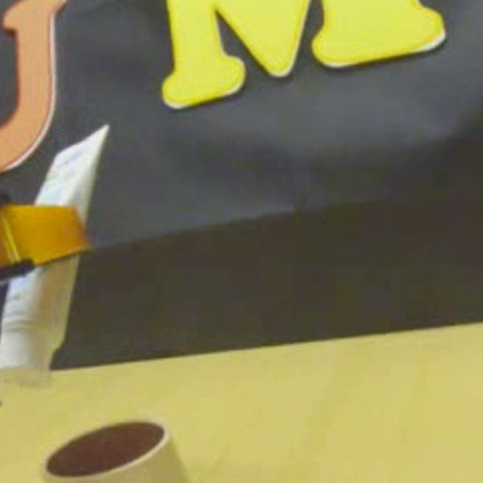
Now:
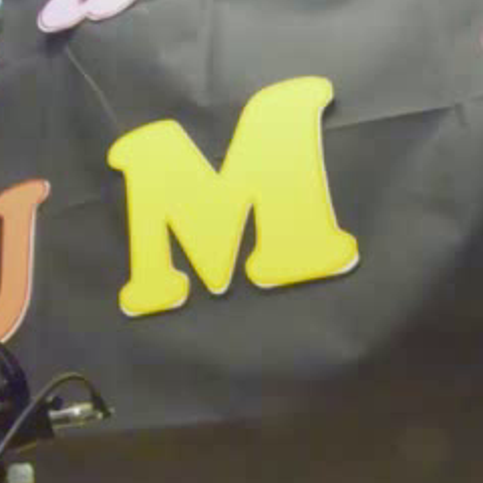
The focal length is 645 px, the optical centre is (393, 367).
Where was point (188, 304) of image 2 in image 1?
[244, 90]
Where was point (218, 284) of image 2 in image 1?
[280, 66]
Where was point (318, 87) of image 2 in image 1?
out of view
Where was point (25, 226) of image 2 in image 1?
[42, 34]
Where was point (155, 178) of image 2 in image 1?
out of view
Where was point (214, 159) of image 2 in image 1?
out of view
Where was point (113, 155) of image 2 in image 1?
out of view
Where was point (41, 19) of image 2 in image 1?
out of view
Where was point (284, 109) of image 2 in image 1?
out of view
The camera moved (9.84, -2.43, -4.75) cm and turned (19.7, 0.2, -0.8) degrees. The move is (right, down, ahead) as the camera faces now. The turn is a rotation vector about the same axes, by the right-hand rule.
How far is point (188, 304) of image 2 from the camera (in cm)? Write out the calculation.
In image 1: (244, 90)
Lens distortion: too large to triangulate
Depth by eye ≈ 82.2 cm
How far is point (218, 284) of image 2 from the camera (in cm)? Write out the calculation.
In image 1: (280, 66)
Lens distortion: too large to triangulate
Depth by eye ≈ 81.2 cm
